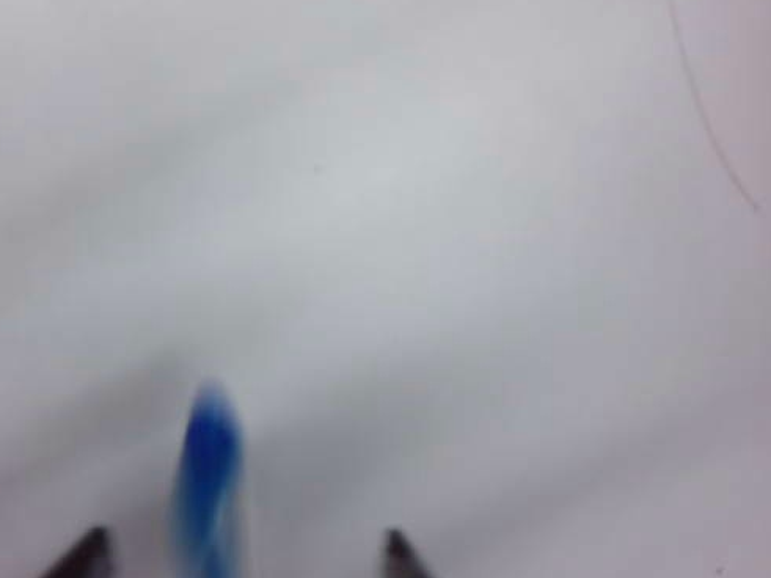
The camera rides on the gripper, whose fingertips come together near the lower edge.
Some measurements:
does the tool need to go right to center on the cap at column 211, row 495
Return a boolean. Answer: false
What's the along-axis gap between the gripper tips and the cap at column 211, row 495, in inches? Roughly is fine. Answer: It's 2in.
